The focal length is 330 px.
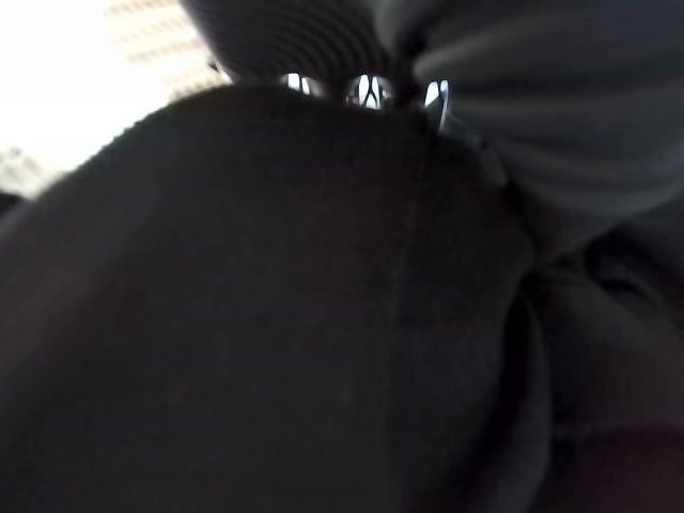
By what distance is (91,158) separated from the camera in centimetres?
6.0

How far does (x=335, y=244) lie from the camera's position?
56mm

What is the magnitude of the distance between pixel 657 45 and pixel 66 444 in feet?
0.29

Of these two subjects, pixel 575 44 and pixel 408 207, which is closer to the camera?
pixel 575 44

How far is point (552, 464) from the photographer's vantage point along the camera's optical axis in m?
0.07

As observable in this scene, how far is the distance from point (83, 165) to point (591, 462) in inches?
4.46

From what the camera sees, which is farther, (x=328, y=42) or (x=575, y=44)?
(x=328, y=42)

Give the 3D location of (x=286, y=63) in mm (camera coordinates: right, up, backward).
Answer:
(-13, 45, -72)

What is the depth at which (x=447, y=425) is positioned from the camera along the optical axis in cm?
5.5

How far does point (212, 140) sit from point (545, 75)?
0.181ft

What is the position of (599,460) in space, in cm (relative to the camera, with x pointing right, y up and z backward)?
(5.2, -3.8, -6.9)

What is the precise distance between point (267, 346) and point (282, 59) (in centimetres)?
6.0

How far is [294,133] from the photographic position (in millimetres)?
62

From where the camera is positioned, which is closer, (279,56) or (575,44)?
(575,44)

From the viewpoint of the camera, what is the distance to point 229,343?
1.88 inches

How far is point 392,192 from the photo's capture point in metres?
0.06

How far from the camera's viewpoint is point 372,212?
60 millimetres

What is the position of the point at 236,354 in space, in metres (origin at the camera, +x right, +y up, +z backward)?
(-0.016, -0.011, -0.047)

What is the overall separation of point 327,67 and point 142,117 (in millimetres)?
38

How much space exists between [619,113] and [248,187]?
0.06 metres

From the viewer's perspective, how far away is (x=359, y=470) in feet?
0.15
